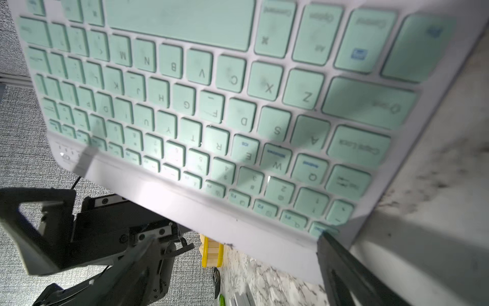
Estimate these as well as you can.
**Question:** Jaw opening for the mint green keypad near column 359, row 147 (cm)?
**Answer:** 1.4

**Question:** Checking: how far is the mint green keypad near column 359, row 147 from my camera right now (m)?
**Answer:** 0.073

